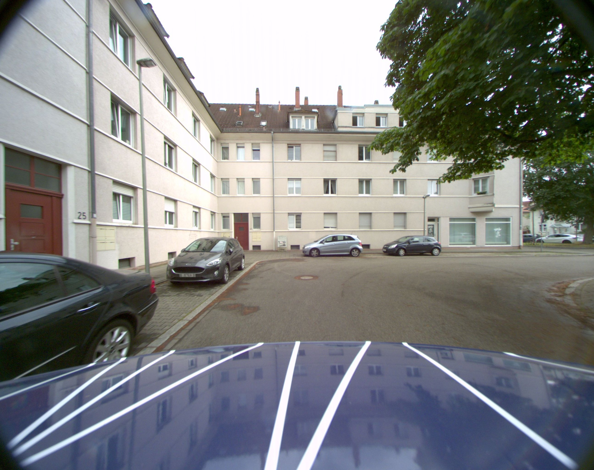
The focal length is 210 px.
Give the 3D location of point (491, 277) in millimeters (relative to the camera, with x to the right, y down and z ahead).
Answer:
(7489, 1529, 8062)

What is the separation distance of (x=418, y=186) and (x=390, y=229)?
4511 millimetres

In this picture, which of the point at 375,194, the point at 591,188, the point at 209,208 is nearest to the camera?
the point at 209,208

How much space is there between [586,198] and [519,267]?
25.0 meters

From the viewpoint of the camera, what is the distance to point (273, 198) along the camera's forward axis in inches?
709

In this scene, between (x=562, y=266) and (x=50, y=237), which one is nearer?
(x=50, y=237)

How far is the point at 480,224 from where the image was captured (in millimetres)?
18758

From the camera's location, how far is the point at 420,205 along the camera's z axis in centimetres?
1853

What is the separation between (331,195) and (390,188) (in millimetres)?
5232

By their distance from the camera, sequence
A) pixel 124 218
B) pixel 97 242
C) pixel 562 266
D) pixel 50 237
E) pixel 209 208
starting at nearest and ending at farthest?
pixel 50 237 → pixel 97 242 → pixel 124 218 → pixel 562 266 → pixel 209 208

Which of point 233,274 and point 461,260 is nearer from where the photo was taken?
point 233,274

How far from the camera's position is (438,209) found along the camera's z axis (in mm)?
18558

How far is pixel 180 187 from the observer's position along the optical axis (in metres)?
11.7

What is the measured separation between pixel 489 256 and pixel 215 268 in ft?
60.1

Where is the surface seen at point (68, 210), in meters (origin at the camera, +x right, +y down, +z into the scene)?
(-6.32, -0.74, 5.74)

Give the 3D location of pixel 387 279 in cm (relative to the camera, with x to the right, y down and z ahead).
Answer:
(319, 149, 746)

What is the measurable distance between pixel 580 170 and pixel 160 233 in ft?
119

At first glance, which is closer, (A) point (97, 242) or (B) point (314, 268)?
(A) point (97, 242)

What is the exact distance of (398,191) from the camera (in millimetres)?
18947

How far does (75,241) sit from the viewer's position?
19.5 feet

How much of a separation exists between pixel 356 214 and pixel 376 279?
11.6 meters

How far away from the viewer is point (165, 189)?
10.3m

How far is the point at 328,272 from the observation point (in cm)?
902
